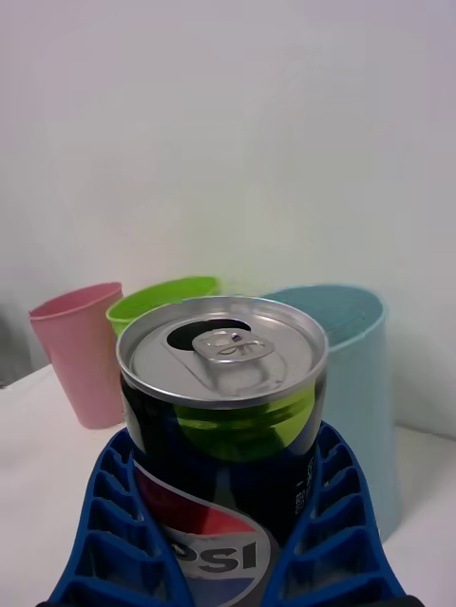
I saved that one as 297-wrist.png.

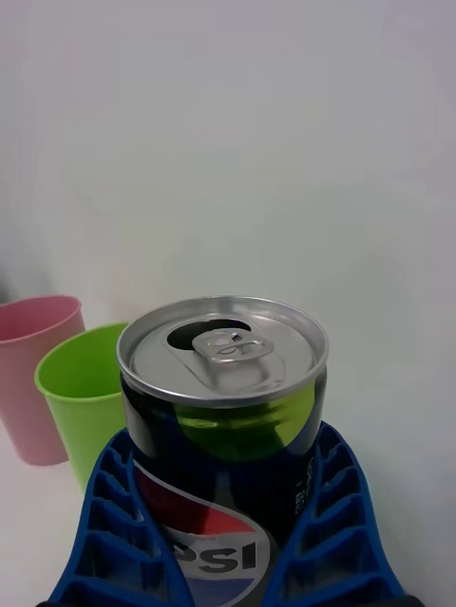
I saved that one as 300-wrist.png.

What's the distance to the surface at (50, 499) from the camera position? 50.8cm.
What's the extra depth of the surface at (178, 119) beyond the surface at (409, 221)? 13.4cm.
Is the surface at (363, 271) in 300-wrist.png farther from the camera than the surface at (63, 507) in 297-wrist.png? No.
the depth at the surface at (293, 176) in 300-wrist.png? 30.6cm.
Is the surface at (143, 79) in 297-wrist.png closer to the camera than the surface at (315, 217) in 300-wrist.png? No.
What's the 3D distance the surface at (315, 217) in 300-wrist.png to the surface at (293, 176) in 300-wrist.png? 3.9cm.
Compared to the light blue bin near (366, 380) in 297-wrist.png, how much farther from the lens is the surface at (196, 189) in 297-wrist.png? 27.1cm.
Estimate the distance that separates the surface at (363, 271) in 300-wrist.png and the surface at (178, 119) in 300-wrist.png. 24.8cm.
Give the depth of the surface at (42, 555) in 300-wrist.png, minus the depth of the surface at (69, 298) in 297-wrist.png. -27.2cm.
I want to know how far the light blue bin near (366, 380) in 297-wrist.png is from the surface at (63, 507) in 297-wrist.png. 44.2cm.
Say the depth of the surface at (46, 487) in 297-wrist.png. 54.5cm.
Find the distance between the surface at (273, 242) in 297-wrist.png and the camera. 50.1cm.
